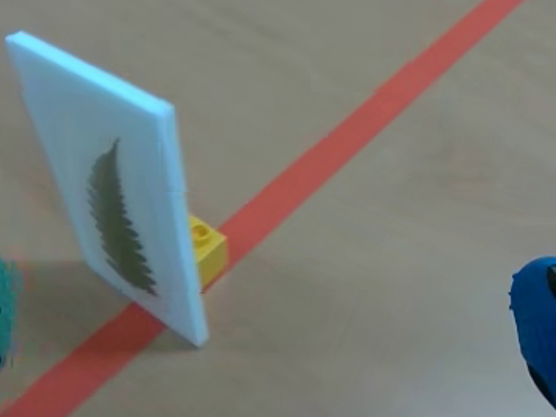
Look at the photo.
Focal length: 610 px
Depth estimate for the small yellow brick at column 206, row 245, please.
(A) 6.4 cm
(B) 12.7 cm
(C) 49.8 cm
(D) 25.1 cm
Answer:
(D) 25.1 cm
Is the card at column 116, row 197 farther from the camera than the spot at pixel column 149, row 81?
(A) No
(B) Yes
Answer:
(A) No
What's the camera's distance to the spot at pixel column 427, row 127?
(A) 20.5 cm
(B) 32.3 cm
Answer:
(B) 32.3 cm
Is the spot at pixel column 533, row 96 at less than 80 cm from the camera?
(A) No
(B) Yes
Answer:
(B) Yes
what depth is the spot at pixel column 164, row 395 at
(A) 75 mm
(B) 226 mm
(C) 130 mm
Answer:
(B) 226 mm
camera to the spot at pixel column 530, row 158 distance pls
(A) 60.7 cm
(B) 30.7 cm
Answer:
(B) 30.7 cm
